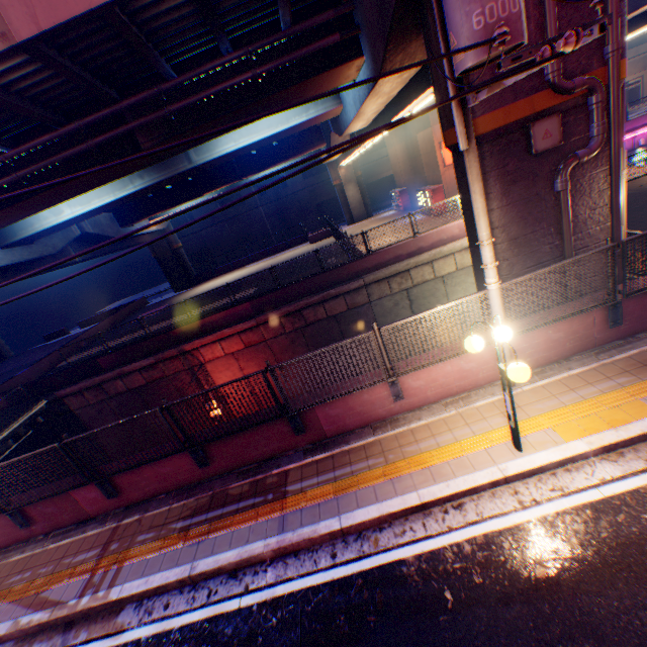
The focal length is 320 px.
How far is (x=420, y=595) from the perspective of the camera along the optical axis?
4.32m

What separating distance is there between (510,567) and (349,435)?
3.51 meters

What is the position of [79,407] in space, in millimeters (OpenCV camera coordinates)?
(-14044, 4856, 18609)

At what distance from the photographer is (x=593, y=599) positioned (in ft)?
12.2

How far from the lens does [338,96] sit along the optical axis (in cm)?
1430

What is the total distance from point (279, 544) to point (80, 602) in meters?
3.88

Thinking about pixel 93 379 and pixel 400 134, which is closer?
pixel 93 379

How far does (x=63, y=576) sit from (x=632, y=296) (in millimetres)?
12685

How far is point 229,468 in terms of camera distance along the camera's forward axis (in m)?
7.44

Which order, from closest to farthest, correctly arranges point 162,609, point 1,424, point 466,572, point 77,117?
point 466,572 < point 162,609 < point 77,117 < point 1,424

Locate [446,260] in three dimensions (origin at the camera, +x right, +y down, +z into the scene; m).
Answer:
(6.36, -3.27, 16.75)

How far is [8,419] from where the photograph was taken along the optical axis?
55.4 ft

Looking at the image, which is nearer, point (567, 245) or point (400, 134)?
point (567, 245)

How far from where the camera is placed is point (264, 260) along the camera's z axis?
3669 cm

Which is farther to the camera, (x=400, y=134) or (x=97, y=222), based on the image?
(x=400, y=134)

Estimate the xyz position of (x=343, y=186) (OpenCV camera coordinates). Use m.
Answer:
(2.14, -14.86, 35.09)

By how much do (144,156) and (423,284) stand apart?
15.6m

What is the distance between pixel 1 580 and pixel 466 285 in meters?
19.5

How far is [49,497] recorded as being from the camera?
7.15 metres

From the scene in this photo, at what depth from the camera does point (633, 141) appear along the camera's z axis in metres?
26.7

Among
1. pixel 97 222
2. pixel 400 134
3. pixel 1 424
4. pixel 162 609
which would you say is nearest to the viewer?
pixel 162 609

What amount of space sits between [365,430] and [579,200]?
6.96 metres

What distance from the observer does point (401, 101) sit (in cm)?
1162
